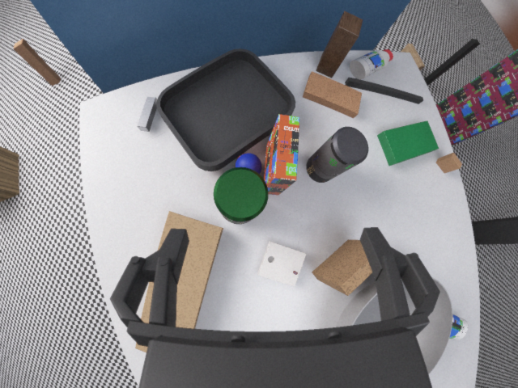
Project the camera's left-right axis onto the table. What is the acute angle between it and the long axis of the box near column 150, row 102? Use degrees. 81°
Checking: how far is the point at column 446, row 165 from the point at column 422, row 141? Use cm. 8.6 cm
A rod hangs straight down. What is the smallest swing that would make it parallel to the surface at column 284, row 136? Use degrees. 90°
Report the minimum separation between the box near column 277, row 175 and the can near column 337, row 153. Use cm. 4.4 cm
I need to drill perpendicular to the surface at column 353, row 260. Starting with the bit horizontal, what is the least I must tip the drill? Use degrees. 0°
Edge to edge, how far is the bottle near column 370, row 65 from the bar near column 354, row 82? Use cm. 0.6 cm
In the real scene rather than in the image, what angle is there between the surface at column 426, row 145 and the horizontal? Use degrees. 0°
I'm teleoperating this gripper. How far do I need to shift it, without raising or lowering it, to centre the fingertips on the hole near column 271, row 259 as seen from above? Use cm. 5.6 cm
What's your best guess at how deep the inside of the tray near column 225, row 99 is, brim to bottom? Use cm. 2.8 cm
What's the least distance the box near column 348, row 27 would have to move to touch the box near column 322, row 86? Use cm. 2.1 cm
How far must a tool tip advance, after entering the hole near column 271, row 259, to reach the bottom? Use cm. 0.9 cm
